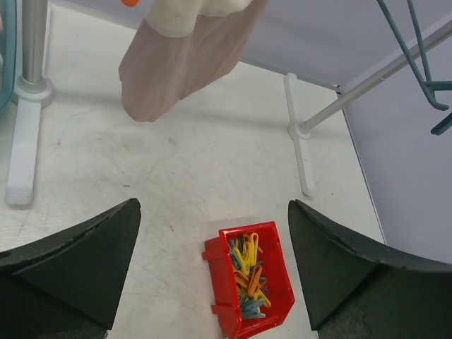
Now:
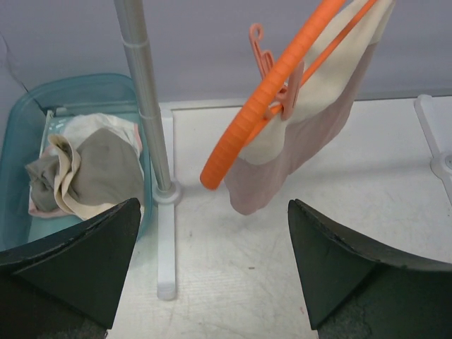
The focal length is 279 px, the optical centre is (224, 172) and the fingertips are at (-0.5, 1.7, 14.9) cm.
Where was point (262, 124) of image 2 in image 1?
out of view
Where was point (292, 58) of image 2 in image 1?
out of view
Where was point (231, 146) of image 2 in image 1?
out of view
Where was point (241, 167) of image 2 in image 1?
[145, 35]
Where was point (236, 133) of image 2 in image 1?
out of view
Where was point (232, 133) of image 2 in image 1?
out of view
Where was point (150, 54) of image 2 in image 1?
out of view
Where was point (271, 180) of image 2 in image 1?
[170, 79]
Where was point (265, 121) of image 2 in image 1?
out of view
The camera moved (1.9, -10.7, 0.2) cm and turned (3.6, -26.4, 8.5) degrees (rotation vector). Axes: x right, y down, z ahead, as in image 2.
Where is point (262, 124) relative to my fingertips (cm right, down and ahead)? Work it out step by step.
Same point in image 1: out of view, so can't triangulate
Depth by eye ≈ 20.5 cm
Right of the camera = (x - centre x) · depth / focal length = (262 - 224) · 20.5 / 279 = 2.8 cm
Down from the camera = (y - centre y) · depth / focal length = (124 - 172) · 20.5 / 279 = -3.5 cm
From the fingertips = (right, down, depth) - fingertips = (2.8, -3.5, 20.5) - (-0.5, 1.7, 14.9) = (3.3, -5.2, 5.6) cm
Would the fingertips close on that exact spot? no
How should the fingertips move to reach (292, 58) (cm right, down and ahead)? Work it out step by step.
Same point in image 1: out of view, so can't triangulate
Depth by eye ≈ 14.7 cm
Right of the camera = (x - centre x) · depth / focal length = (292 - 224) · 14.7 / 279 = 3.6 cm
Down from the camera = (y - centre y) · depth / focal length = (58 - 172) · 14.7 / 279 = -6.0 cm
From the fingertips = (right, down, depth) - fingertips = (3.6, -6.0, 14.7) - (-0.5, 1.7, 14.9) = (4.1, -7.7, -0.2) cm
Would the fingertips close on that exact spot? no
